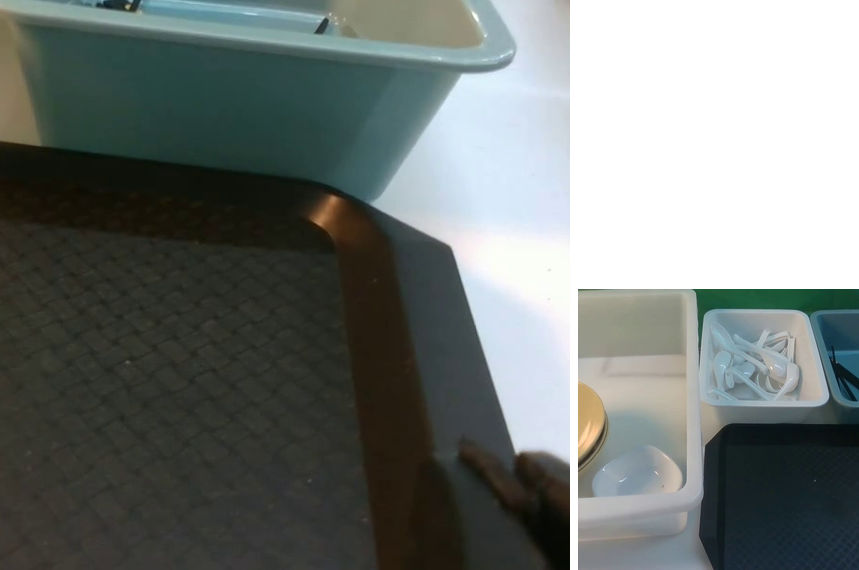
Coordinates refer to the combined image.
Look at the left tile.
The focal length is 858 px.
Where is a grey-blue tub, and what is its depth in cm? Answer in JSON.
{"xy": [234, 95], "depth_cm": 36.9}
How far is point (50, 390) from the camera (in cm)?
30.5
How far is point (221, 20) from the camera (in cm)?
58.0
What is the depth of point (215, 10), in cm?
58.9
